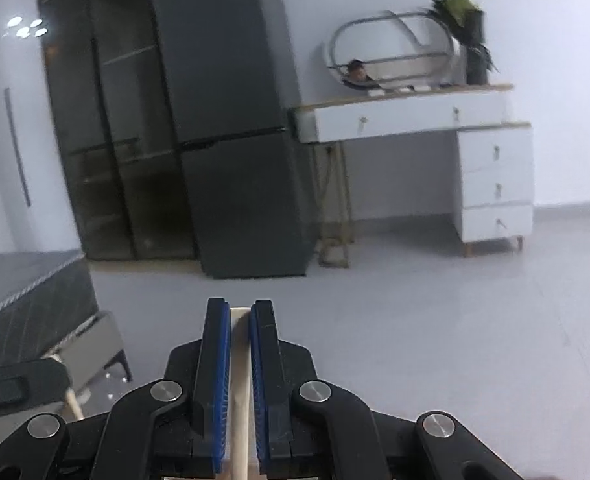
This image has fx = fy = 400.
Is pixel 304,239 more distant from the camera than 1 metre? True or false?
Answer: True
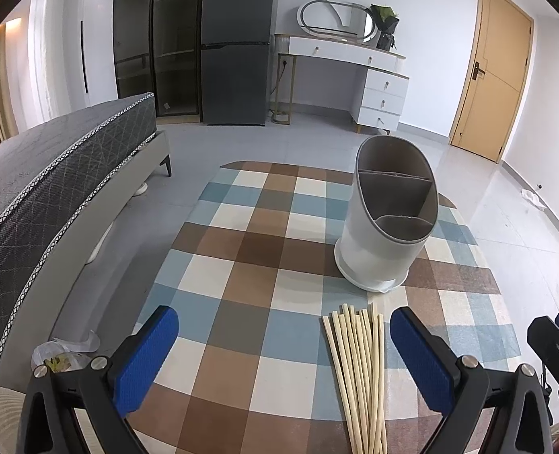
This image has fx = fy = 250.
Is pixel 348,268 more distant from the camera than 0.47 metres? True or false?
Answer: False
